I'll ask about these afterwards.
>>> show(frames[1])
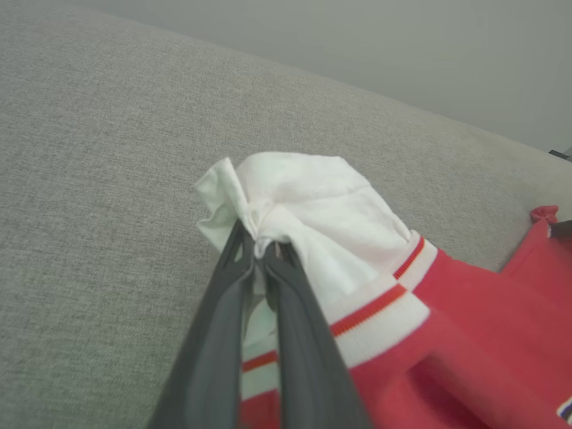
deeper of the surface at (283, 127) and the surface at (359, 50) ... surface at (359, 50)
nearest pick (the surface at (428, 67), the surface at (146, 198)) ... surface at (146, 198)
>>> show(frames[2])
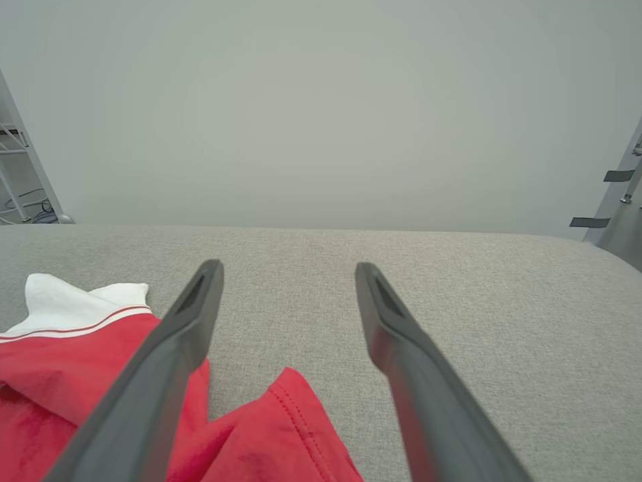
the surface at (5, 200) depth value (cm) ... 142.5
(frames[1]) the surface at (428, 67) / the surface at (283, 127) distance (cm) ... 49.2
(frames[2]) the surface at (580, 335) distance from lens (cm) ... 32.7
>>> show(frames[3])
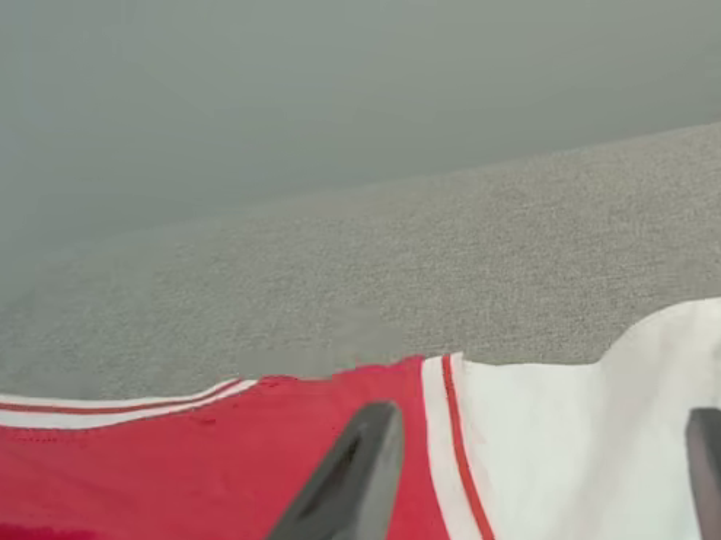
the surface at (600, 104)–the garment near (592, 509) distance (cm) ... 47.4
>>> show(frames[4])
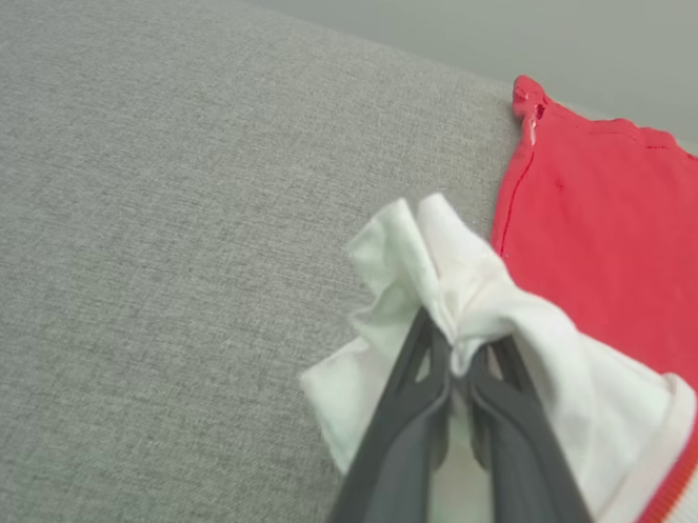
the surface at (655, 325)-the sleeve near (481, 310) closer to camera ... sleeve near (481, 310)
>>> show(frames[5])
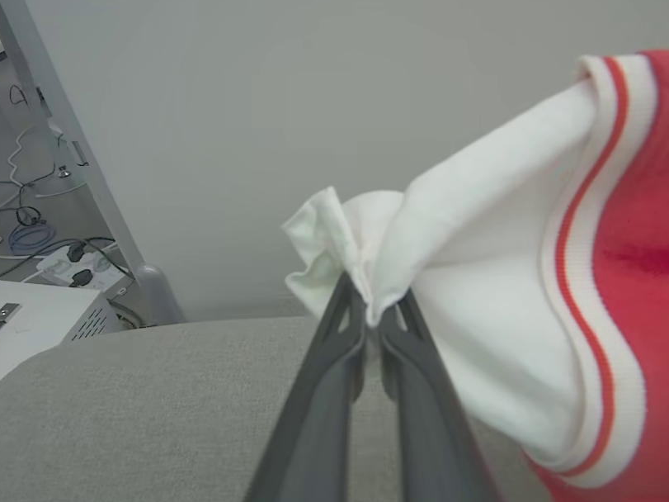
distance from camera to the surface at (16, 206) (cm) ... 123.7
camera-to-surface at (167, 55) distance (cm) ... 43.2
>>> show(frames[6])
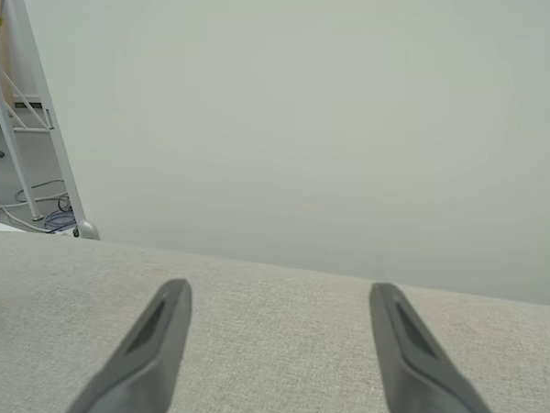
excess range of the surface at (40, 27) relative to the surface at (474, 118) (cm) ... 18.5
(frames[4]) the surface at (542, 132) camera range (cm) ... 27.6
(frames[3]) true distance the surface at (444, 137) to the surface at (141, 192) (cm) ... 31.9
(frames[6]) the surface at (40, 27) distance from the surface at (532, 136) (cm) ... 71.6
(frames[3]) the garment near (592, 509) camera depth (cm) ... 20.4
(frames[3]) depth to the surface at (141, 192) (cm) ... 78.7
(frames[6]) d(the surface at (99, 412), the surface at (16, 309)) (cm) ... 39.0
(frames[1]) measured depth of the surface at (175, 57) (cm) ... 25.0
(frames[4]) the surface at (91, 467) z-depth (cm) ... 13.6
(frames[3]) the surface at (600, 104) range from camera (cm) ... 60.3
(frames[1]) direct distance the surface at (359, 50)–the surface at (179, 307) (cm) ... 57.7
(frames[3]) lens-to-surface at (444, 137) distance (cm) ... 66.0
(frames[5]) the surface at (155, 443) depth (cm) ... 30.7
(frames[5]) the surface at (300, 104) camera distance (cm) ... 46.1
